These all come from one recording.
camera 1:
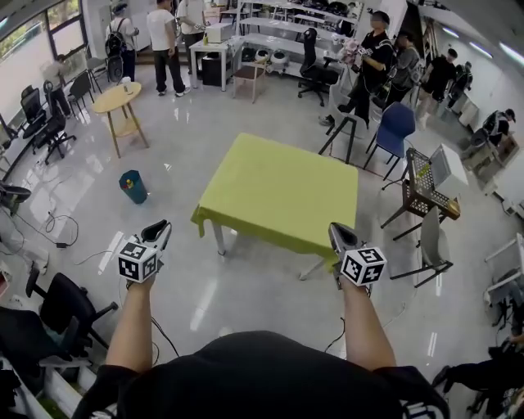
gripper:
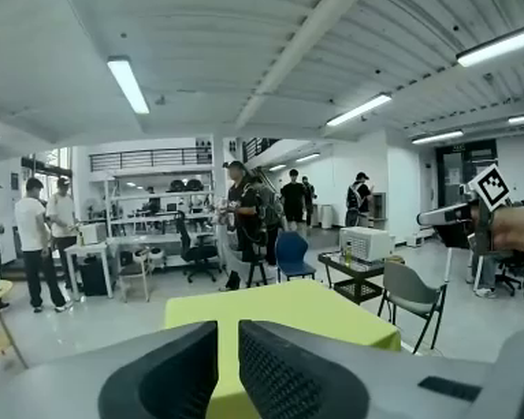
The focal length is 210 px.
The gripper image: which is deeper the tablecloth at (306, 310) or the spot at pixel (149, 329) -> spot at pixel (149, 329)
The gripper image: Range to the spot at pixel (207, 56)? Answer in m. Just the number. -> 2.34
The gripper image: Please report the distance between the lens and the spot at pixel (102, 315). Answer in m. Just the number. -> 2.11
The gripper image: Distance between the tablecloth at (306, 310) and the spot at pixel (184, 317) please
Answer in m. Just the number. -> 0.61
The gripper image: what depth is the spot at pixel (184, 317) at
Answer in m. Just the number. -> 0.87
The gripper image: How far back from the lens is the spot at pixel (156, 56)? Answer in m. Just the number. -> 2.09
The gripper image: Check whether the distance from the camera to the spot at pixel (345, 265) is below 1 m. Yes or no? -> no
